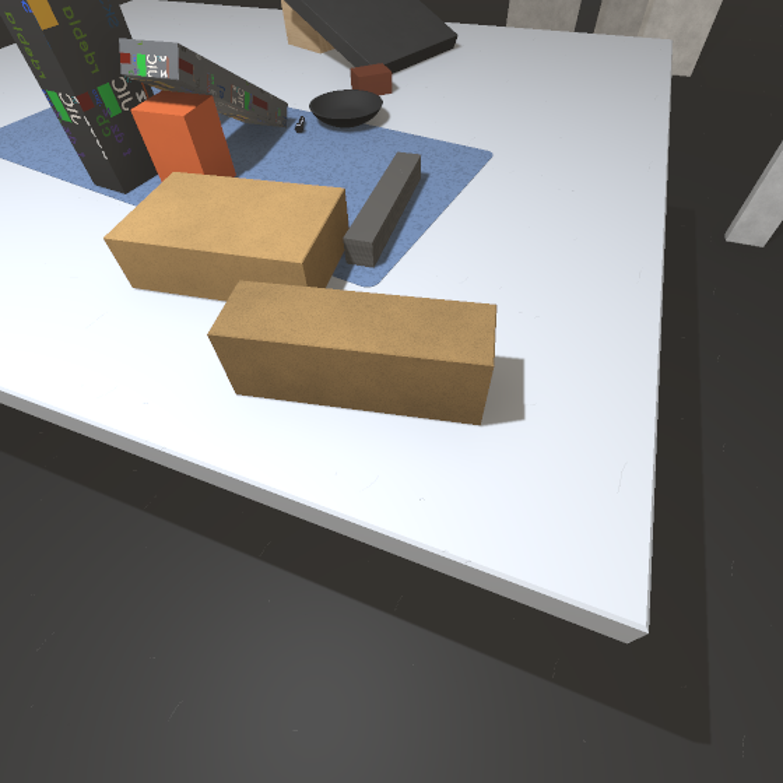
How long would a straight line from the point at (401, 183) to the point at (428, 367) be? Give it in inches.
9 in

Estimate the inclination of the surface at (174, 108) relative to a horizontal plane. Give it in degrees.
2 degrees

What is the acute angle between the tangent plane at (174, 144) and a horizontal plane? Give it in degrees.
90 degrees

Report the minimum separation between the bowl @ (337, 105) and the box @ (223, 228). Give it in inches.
7 in

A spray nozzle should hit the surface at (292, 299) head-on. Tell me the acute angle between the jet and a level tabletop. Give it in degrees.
90 degrees

